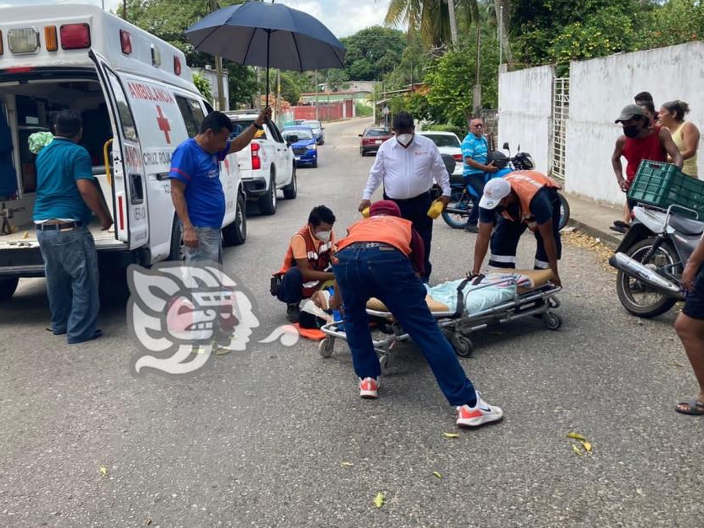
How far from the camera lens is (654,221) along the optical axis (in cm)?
593

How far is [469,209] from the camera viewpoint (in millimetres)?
10903

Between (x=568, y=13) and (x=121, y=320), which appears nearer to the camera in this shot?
(x=121, y=320)

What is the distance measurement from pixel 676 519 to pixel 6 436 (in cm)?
349

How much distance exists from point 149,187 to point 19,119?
6.96 ft

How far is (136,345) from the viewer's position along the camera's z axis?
19.0 feet

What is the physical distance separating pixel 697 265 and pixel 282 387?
101 inches

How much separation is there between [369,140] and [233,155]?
21.7 metres

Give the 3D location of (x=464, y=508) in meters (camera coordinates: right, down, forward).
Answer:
(0.50, 1.09, 3.32)

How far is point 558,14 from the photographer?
2314 cm

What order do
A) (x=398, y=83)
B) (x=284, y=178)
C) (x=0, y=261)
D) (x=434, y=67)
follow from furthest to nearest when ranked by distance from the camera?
(x=398, y=83), (x=434, y=67), (x=284, y=178), (x=0, y=261)

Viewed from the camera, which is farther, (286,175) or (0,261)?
(286,175)

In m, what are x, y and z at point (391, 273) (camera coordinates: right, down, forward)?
(0.21, 0.05, 4.08)

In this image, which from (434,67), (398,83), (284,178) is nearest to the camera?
(284,178)

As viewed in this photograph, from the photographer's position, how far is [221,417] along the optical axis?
4.35 meters

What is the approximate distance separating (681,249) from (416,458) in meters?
3.02

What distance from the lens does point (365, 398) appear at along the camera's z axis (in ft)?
15.0

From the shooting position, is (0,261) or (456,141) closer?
(0,261)

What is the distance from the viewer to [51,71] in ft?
20.1

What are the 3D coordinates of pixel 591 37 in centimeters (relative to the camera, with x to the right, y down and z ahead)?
(528, -502, 1661)

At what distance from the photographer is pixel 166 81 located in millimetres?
7980

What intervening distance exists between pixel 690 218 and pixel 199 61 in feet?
110

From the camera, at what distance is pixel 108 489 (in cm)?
351
